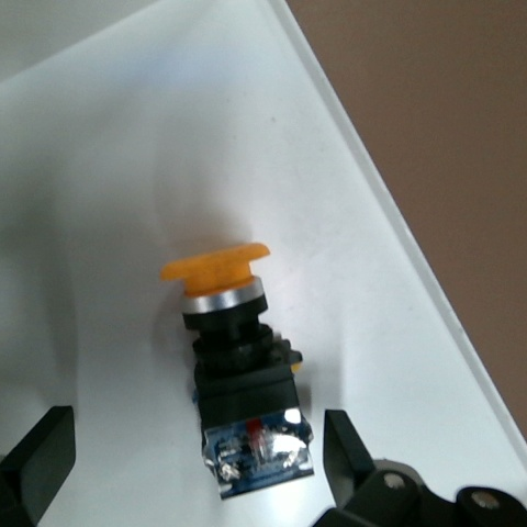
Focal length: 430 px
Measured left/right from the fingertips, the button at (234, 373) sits 1.2 cm right.
